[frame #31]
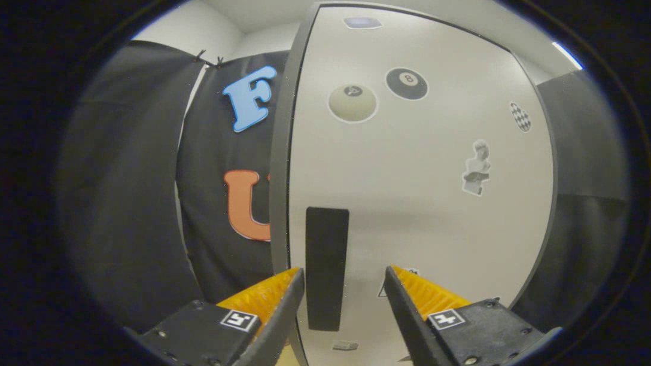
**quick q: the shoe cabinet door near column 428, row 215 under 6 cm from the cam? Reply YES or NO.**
NO

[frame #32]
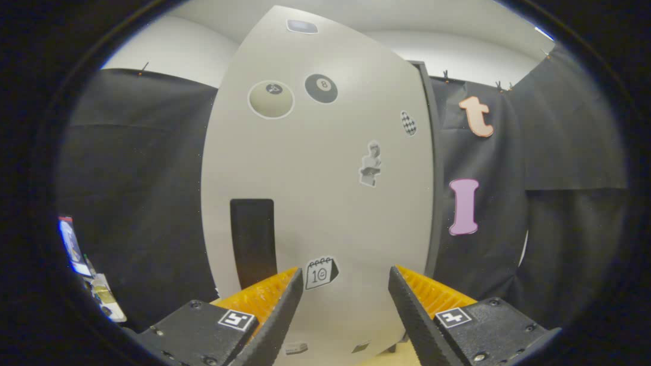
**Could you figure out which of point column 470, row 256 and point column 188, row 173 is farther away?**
point column 188, row 173

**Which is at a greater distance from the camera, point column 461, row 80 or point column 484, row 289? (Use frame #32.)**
point column 461, row 80

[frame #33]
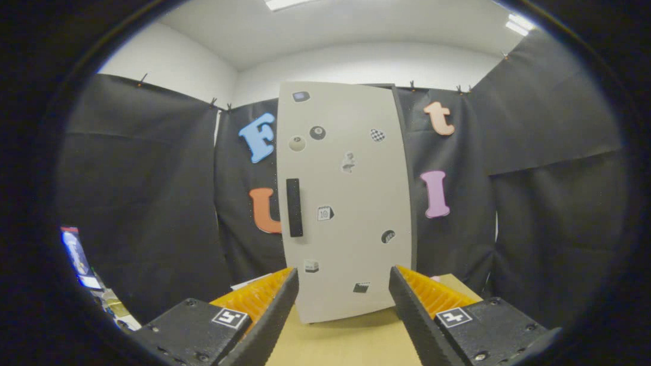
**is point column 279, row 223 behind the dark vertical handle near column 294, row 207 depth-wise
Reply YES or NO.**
YES

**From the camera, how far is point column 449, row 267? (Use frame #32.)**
76.8 cm

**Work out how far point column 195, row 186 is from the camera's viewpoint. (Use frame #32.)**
95.1 cm

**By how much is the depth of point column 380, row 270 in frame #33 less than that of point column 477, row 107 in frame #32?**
31.8 cm

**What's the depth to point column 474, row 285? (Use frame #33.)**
85.7 cm

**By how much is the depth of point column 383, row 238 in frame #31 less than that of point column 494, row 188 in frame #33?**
72.6 cm

